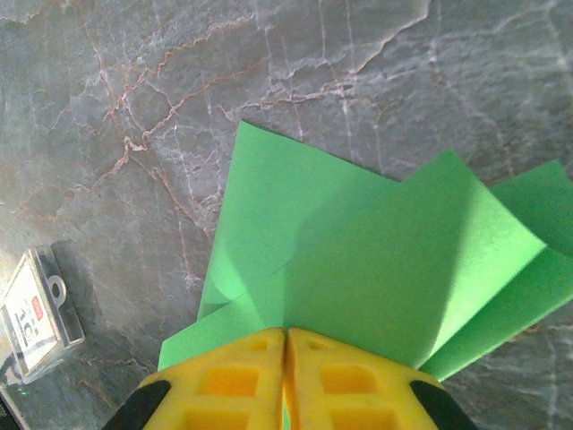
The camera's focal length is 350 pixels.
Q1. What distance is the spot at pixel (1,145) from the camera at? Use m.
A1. 0.208

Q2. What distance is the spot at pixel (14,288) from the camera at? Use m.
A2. 0.199

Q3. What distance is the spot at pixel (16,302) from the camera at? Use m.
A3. 0.200

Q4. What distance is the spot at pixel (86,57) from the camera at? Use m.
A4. 0.134

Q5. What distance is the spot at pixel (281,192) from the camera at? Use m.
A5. 0.085

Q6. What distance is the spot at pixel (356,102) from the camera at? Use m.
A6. 0.072

